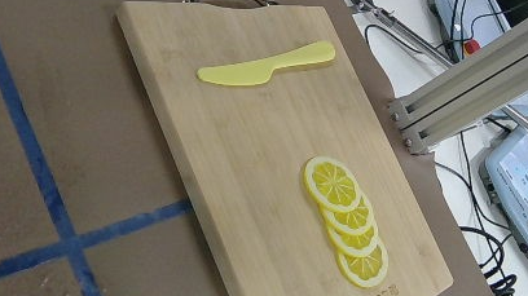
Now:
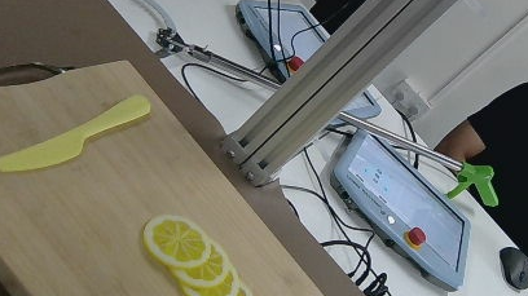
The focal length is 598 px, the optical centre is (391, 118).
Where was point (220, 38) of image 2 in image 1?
[406, 7]
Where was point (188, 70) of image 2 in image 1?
[371, 30]
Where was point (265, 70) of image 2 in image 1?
[441, 47]
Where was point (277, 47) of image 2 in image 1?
[457, 26]
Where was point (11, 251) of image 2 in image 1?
[194, 151]
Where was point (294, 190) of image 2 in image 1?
[442, 169]
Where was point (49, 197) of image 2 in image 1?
[235, 113]
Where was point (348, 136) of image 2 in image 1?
[506, 130]
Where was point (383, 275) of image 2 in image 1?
[512, 277]
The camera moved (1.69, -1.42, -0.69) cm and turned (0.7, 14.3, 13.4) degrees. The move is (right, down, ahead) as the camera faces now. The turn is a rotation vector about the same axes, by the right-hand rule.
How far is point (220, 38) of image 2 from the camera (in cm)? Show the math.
Match in image 1: (406, 7)
Lens distortion: small
Without the rotation = (406, 7) rotated by (-0.7, -14.3, -13.4) degrees = (229, 29)
Parallax in x = 229 - 220 = 9 px, too small to triangulate
Depth ~ 102.3 cm
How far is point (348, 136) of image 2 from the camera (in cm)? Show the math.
Match in image 1: (506, 130)
Lens distortion: small
Without the rotation = (506, 130) rotated by (-0.7, -14.3, -13.4) degrees = (357, 128)
Parallax in x = 357 - 348 = 9 px, too small to triangulate
Depth ~ 112.4 cm
